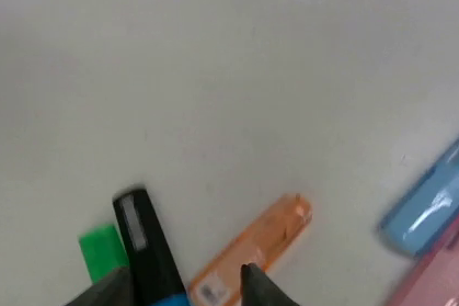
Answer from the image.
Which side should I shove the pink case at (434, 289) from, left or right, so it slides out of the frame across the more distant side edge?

right

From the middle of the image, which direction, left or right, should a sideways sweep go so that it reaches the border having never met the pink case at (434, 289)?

left

